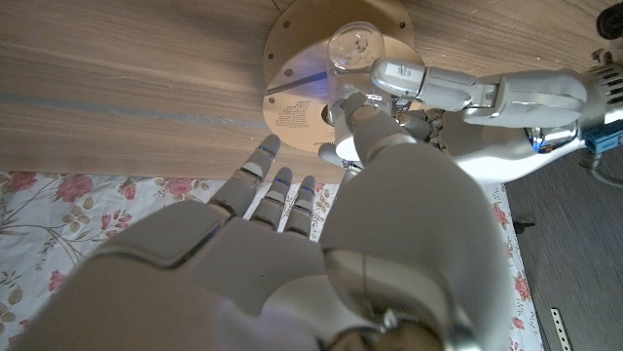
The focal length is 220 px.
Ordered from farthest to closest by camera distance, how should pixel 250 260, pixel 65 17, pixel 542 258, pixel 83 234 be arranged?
1. pixel 542 258
2. pixel 83 234
3. pixel 65 17
4. pixel 250 260

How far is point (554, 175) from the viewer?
1511 millimetres

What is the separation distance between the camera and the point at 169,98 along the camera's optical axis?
1.027ft

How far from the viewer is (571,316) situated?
52.14 inches

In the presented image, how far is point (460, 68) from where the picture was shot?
312mm

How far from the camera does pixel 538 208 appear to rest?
1538mm

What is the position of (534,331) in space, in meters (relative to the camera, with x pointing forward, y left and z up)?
(0.778, -0.788, -0.491)

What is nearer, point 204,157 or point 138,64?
point 138,64

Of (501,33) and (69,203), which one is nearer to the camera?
(501,33)

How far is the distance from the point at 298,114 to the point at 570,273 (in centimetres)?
202.9

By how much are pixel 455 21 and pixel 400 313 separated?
12.38 inches

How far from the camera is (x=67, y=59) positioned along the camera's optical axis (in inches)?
9.79

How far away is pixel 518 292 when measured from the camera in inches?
31.26

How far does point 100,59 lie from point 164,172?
1.019 feet

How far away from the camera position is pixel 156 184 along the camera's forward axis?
0.55 meters

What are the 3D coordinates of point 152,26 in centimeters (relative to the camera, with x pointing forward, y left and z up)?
(22.4, 16.9, 14.9)

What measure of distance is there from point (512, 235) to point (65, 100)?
128.2cm

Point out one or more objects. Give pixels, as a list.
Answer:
- bottle (354, 44)
